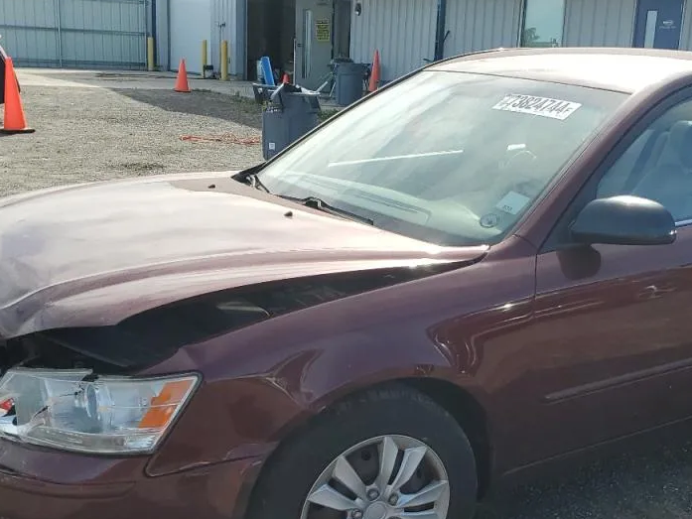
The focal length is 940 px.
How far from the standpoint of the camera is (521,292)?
2.77 meters

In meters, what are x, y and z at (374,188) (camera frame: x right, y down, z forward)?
(0.11, -0.25, 3.38)

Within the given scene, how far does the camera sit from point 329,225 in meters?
3.04

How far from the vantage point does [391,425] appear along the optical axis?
256 centimetres

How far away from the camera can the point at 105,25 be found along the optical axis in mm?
35248

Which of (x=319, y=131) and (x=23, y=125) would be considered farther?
(x=23, y=125)

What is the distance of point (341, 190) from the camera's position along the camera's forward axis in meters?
3.46

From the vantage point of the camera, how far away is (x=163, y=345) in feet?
7.87

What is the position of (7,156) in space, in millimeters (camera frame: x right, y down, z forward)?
(-3915, -1179, 11647)

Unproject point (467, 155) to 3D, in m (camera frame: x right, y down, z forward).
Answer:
(0.42, -0.36, 3.30)

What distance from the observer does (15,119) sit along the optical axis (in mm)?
13739

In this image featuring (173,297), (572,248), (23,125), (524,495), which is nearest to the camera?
(173,297)

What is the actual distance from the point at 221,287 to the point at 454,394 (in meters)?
0.75

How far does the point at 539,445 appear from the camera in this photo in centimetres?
293

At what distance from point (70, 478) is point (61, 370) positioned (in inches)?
10.9

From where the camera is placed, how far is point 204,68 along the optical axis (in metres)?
30.1

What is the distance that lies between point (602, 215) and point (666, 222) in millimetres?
199

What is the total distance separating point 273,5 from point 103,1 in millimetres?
7767

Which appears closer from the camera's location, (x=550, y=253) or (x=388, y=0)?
(x=550, y=253)

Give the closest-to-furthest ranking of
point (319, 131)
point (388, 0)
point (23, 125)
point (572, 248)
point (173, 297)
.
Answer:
point (173, 297) → point (572, 248) → point (319, 131) → point (23, 125) → point (388, 0)

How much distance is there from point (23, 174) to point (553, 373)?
8646mm

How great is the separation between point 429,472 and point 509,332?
1.56ft

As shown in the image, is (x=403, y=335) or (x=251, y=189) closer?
(x=403, y=335)
